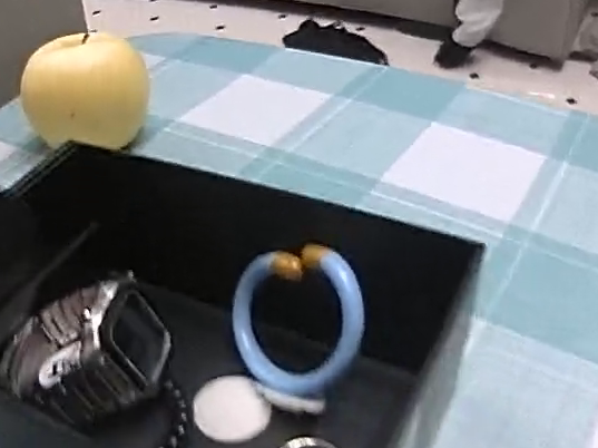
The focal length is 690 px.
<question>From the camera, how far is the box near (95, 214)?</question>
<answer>0.293 meters</answer>
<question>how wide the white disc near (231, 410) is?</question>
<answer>0.026 meters</answer>
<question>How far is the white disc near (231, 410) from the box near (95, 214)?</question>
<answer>0.107 meters</answer>
